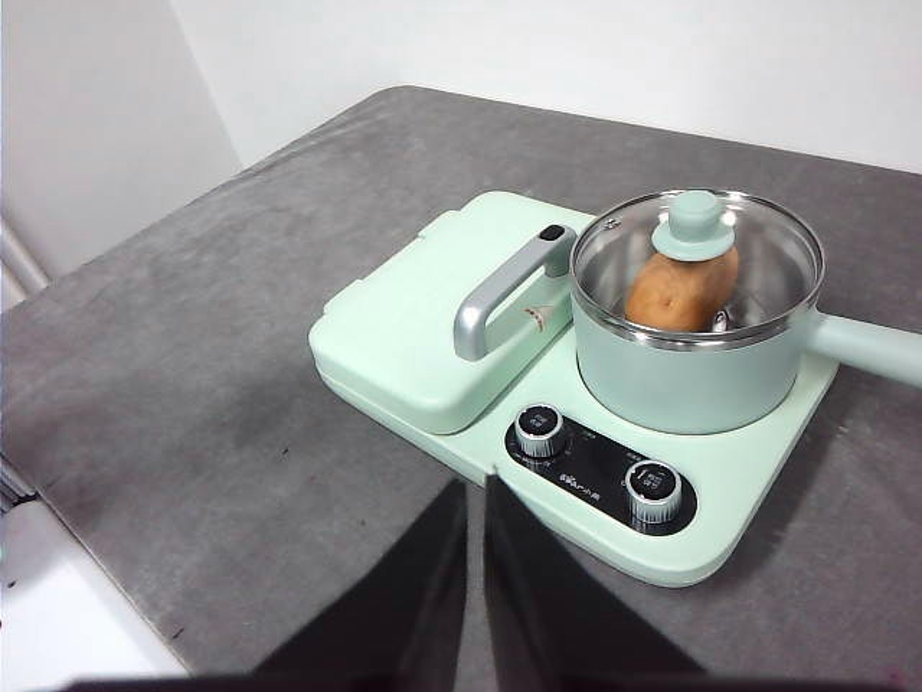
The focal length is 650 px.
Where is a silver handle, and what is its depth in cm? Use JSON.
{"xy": [497, 296], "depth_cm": 46.3}
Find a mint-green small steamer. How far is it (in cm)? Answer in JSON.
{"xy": [677, 379], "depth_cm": 39.8}
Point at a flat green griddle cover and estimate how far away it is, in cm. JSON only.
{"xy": [434, 325], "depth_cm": 50.4}
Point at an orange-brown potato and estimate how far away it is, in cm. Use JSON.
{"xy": [677, 293], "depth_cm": 42.0}
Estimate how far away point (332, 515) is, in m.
0.501
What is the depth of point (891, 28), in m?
0.624
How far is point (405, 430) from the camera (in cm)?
48.6
